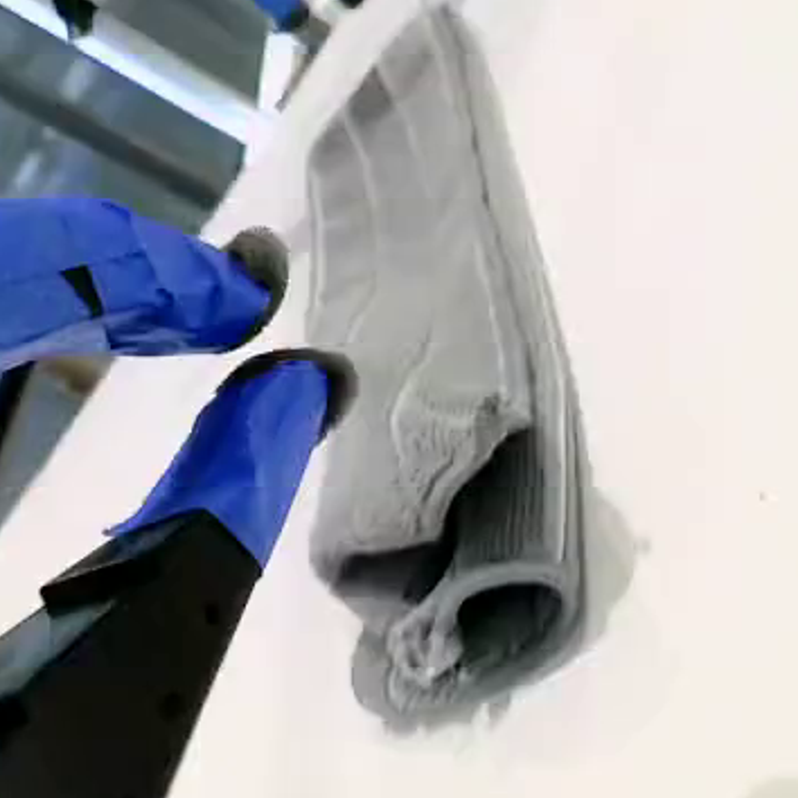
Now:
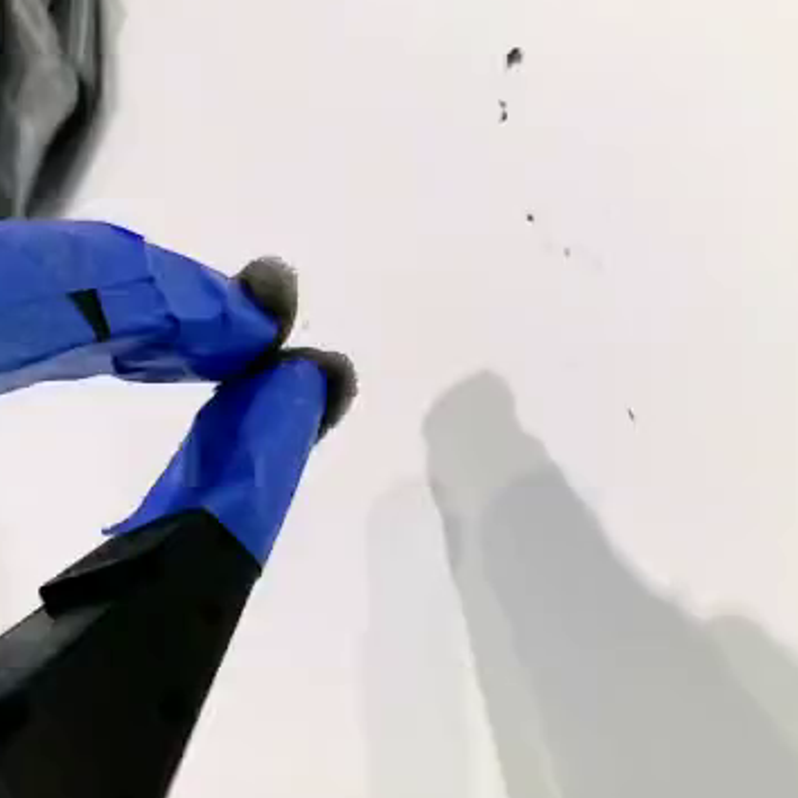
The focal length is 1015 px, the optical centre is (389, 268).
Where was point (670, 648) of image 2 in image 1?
out of view
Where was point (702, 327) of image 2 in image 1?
out of view
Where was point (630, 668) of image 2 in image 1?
out of view
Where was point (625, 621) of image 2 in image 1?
out of view
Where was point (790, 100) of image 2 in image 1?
out of view
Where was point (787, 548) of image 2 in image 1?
out of view
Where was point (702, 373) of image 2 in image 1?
out of view
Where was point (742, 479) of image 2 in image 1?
out of view
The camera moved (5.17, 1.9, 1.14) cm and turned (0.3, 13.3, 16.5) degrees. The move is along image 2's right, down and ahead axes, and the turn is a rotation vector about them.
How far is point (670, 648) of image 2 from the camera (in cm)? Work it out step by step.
In image 1: out of view, so can't triangulate
Estimated depth ≈ 12.8 cm
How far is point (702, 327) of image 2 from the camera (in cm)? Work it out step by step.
In image 1: out of view, so can't triangulate
Estimated depth ≈ 13.4 cm
